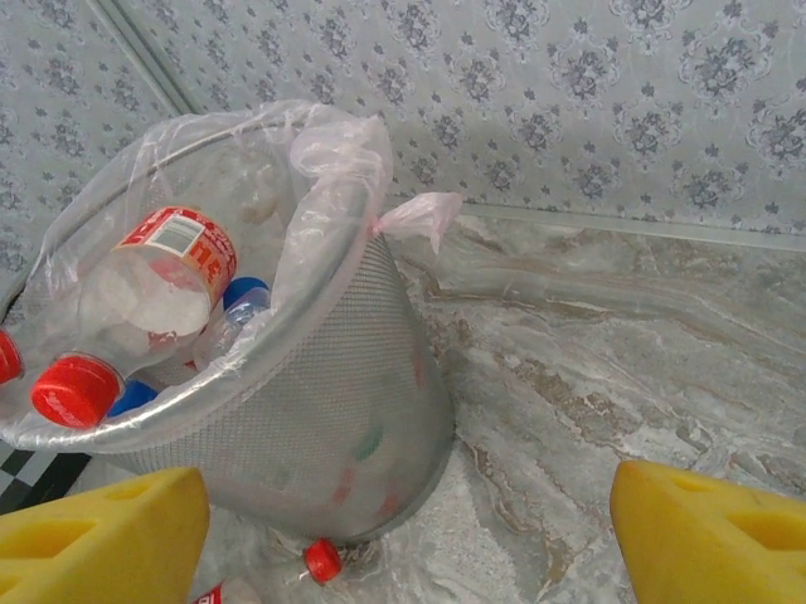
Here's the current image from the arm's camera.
(1) Which side should I shove the chequered board at (34, 477) from, right or left, so it slides out of the frame across the more distant side edge?
A. right B. left
Solution: B.
(2) Which edge of the photo, right or left, is the chequered board at (34, 477) farther from?
A. left B. right
Solution: B.
